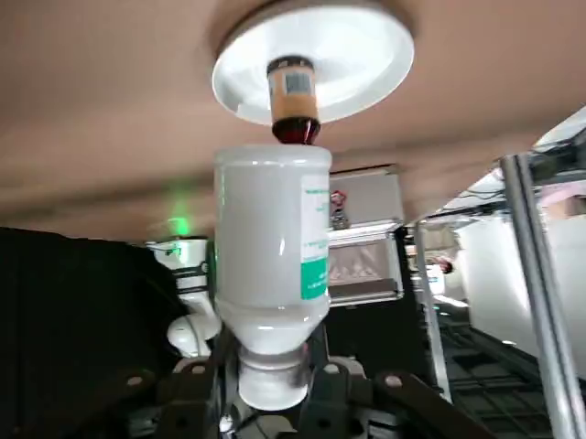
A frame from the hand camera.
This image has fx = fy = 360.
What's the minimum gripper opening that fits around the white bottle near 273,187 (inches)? I'd say 1.6 inches.
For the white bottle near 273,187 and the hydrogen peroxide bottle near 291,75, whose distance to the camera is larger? The hydrogen peroxide bottle, it's more distant.
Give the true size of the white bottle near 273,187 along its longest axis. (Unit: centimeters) Approximately 9.9 centimeters.
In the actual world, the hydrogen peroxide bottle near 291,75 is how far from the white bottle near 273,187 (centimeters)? 22.6 centimeters
